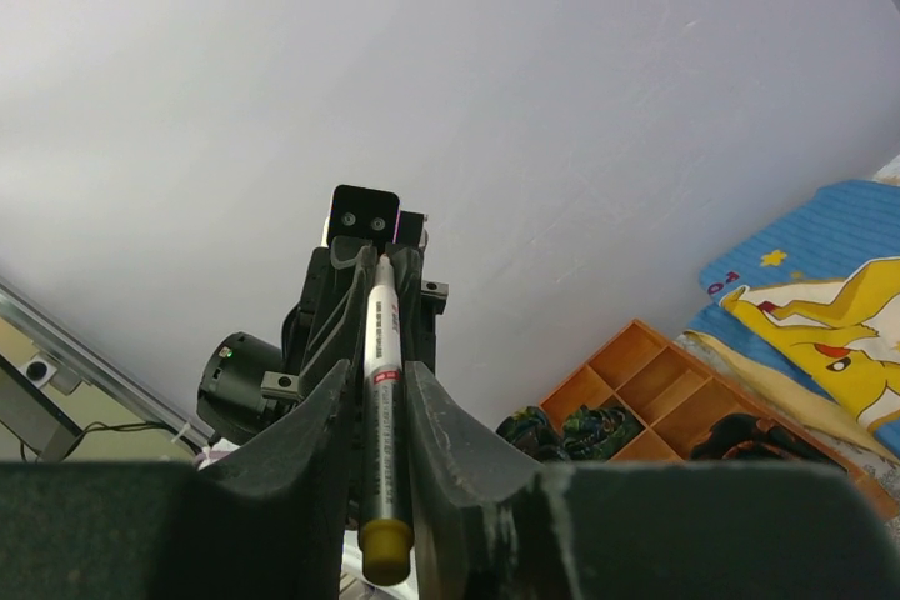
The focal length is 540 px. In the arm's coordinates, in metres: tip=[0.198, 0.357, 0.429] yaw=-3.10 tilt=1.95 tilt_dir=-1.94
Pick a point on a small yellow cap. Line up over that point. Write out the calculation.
Small yellow cap: at (384, 534)
Where the gripper would land: (381, 372)
Offset right in the picture ≈ -0.003 m
Offset up in the picture ≈ -0.056 m
Picture right, in the arm's axes = (cos(yaw), sin(yaw)) = (cos(-3.10), sin(-3.10)) = (-0.999, -0.042)
Picture up, in the arm's axes = (-sin(yaw), cos(yaw)) = (0.042, -0.999)
Move = offset right × picture right + offset up × picture up = -0.003 × (-0.999, -0.042) + (-0.056) × (0.042, -0.999) = (0.001, 0.056) m
New position = tip + move = (0.198, 0.357) + (0.001, 0.056) = (0.199, 0.413) m
Distance to move = √(0.001² + 0.056²) = 0.056 m
Already lined up (within 0.02 m)? 0.056 ≥ 0.02, so no
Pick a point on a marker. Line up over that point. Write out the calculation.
Marker: at (388, 494)
Where the gripper would land: (381, 372)
Offset right in the picture ≈ -0.001 m
Offset up in the picture ≈ -0.048 m
Picture right, in the arm's axes = (cos(yaw), sin(yaw)) = (cos(-3.10), sin(-3.10)) = (-0.999, -0.042)
Picture up, in the arm's axes = (-sin(yaw), cos(yaw)) = (0.042, -0.999)
Move = offset right × picture right + offset up × picture up = -0.001 × (-0.999, -0.042) + (-0.048) × (0.042, -0.999) = (-0.001, 0.048) m
New position = tip + move = (0.198, 0.357) + (-0.001, 0.048) = (0.197, 0.405) m
Distance to move = √((-0.001)² + 0.048²) = 0.048 m
Already lined up (within 0.02 m)? 0.048 ≥ 0.02, so no
